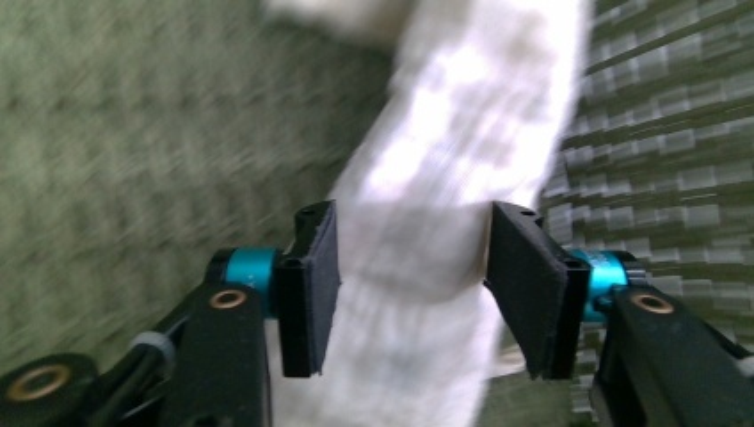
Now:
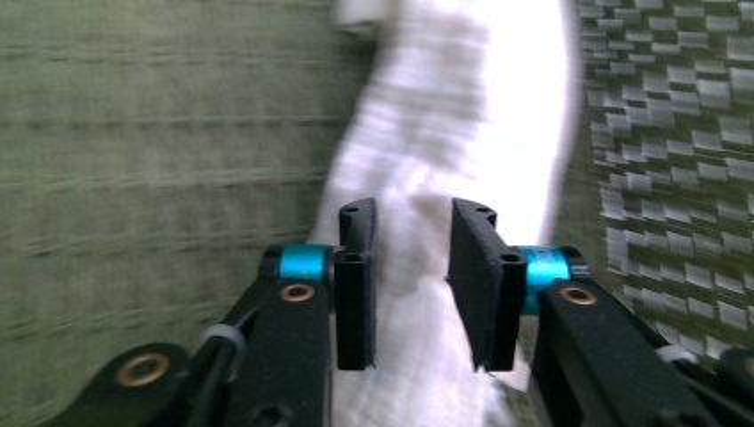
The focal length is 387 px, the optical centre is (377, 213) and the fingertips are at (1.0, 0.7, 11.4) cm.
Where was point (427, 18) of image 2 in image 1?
out of view
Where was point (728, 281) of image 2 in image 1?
[686, 255]
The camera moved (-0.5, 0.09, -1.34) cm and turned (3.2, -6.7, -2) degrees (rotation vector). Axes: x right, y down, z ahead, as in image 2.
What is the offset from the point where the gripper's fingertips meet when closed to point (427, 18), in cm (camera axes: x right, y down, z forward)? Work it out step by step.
Match in image 1: out of view, so can't triangulate
Estimated depth ≈ 14.1 cm
Right of the camera = (x − centre x) × depth / focal length = (427 − 377) × 14.1 / 387 = 1.8 cm
Down from the camera = (y − centre y) × depth / focal length = (18 − 213) × 14.1 / 387 = -7.1 cm
From the fingertips = (right, down, depth) − fingertips = (1.8, -7.1, 14.1) − (1.0, 0.7, 11.4) = (0.8, -7.8, 2.7) cm
Between the fingers? no
